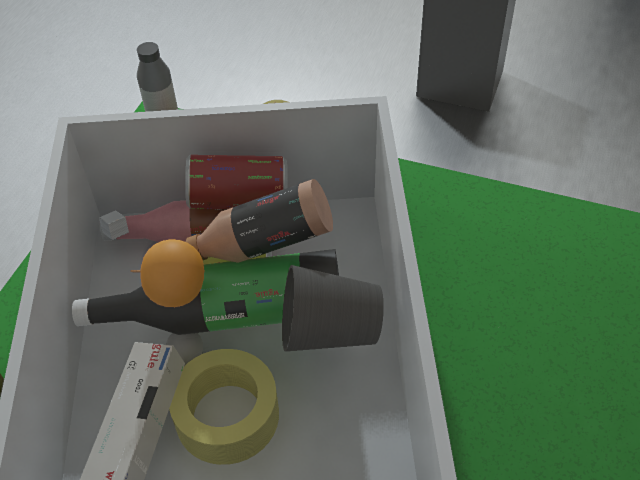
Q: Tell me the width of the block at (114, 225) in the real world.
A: 31 mm.
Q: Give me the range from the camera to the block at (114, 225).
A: 1008 mm.
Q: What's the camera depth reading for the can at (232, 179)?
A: 974 mm.
